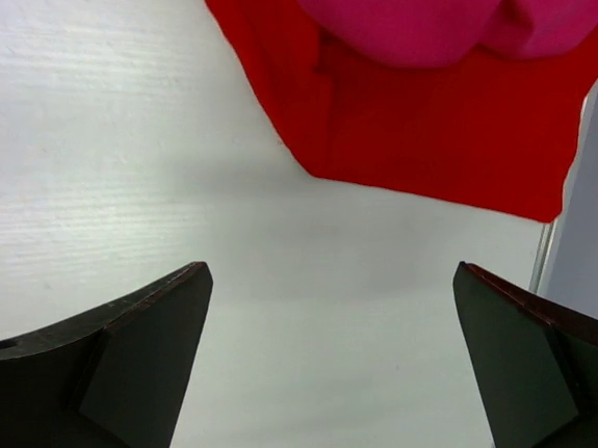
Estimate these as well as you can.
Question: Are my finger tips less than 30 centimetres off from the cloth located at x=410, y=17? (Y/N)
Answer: Y

